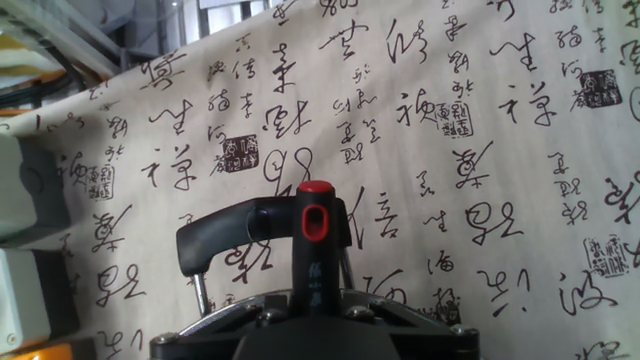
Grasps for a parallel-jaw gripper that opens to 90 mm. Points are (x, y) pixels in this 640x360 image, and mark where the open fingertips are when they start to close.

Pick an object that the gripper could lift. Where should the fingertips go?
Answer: [[216, 198], [257, 264]]

